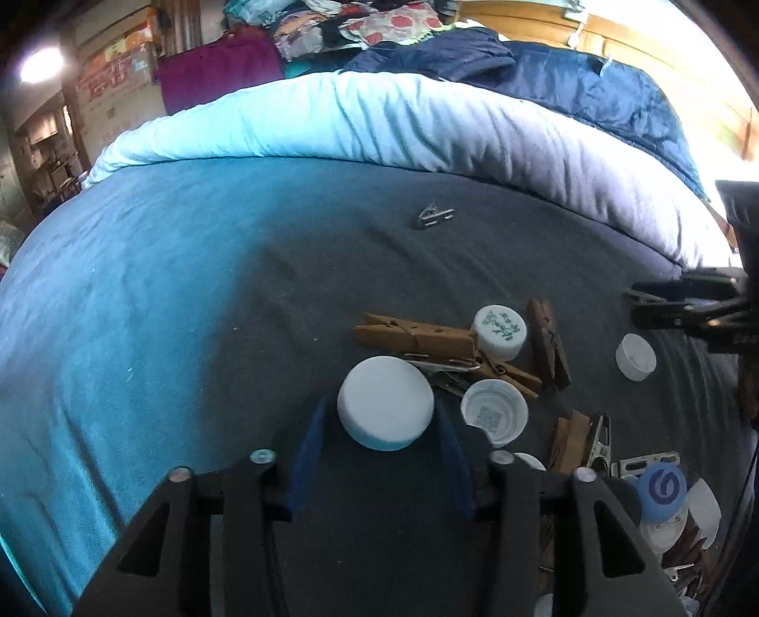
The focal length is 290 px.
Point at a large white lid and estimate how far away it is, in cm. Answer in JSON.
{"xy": [385, 404], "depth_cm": 10.8}
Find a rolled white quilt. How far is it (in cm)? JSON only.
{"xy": [380, 124], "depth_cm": 26.5}
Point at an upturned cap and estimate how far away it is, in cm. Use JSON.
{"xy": [495, 412], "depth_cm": 11.4}
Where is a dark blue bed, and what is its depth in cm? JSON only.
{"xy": [143, 294], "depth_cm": 16.3}
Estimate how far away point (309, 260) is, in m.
0.181
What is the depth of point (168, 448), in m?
0.100
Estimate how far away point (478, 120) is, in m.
0.225
